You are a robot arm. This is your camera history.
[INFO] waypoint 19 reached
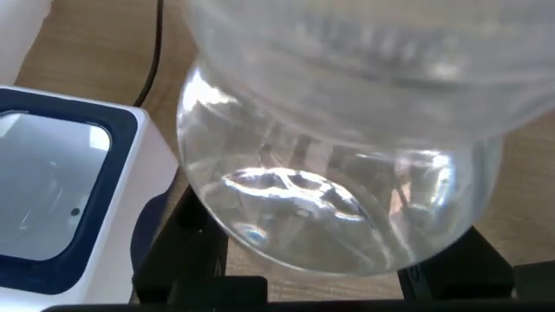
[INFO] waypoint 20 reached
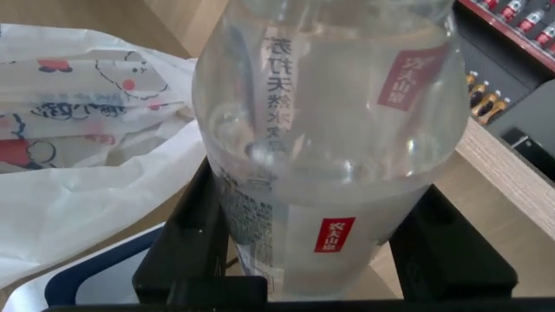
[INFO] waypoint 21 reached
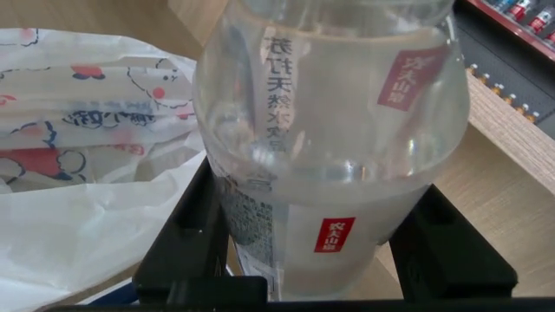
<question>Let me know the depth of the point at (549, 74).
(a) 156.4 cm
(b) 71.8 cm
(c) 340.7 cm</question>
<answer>(a)</answer>
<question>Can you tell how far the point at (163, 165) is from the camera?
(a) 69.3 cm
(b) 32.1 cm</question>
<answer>(b)</answer>
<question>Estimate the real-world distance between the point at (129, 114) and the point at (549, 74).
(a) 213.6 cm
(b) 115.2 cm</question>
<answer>(a)</answer>
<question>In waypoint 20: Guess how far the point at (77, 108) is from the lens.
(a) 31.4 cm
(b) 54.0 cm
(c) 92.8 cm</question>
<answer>(a)</answer>
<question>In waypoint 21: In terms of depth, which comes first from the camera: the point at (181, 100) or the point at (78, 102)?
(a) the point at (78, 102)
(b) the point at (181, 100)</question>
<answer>(a)</answer>
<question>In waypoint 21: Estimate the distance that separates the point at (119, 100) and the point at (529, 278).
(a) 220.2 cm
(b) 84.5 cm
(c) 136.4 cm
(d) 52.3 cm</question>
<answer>(d)</answer>
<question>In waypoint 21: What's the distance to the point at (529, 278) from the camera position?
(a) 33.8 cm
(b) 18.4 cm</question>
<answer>(a)</answer>
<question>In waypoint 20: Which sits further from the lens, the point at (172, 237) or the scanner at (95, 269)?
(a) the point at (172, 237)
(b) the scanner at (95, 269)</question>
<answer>(b)</answer>
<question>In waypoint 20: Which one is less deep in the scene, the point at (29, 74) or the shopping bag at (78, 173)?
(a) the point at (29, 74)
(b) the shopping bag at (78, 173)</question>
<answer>(b)</answer>
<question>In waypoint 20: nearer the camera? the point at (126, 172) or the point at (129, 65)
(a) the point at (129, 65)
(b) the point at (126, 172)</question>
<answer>(b)</answer>
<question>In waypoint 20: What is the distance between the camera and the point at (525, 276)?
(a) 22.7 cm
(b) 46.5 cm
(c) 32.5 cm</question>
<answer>(c)</answer>
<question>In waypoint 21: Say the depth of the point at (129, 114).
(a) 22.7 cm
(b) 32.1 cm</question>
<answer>(b)</answer>
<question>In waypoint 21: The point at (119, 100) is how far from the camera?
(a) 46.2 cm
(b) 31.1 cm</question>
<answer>(b)</answer>
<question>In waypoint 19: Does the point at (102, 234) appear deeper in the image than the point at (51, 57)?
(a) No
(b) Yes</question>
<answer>(a)</answer>
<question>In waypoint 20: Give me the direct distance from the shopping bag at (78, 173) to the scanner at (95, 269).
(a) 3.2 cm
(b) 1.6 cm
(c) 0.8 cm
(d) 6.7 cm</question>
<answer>(d)</answer>
